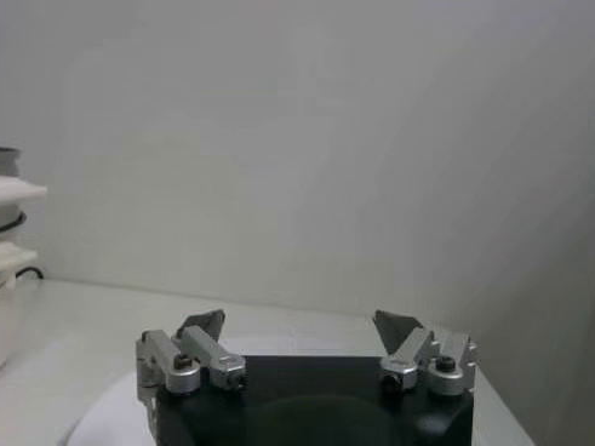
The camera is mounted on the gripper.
Please tell me the depth of point (x=276, y=39) as seen from the camera. Report lengths in metres. Digits only. 0.554
distance from camera to point (x=406, y=63)? Report lengths in metres. Digits only. 0.552
What's the range from the camera to point (x=559, y=93)? Report lengths in metres. Digits only. 0.552
What depth does the camera see point (x=495, y=83) at? Report lengths in metres. Digits only. 0.552
